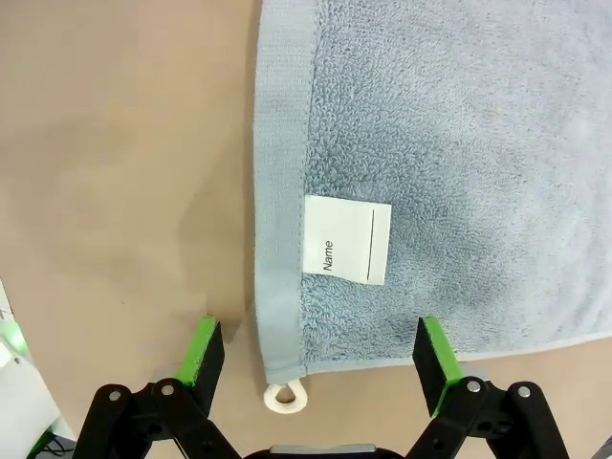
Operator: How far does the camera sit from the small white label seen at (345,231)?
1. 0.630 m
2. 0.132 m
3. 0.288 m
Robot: 2.
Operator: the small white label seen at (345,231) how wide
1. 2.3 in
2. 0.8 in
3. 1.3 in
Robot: 3.
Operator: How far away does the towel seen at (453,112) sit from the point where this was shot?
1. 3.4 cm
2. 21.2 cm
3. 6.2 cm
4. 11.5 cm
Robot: 4.
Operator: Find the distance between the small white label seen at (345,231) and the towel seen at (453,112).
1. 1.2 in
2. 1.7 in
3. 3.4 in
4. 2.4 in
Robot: 4.
